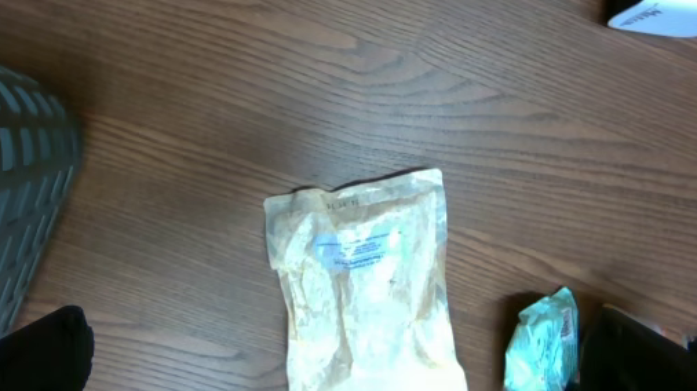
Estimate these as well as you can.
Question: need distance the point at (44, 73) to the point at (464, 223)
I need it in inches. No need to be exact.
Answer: It comes to 14 inches.

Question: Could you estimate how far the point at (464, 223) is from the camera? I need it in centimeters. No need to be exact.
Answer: About 40 centimeters from the camera.

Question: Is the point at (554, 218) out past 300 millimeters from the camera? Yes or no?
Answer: Yes.

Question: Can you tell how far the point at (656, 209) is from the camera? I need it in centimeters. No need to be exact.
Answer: The camera is 43 centimeters from the point at (656, 209).

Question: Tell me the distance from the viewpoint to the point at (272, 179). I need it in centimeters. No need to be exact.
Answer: Its depth is about 37 centimeters.

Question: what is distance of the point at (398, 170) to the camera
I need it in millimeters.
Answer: It's 384 millimeters away.

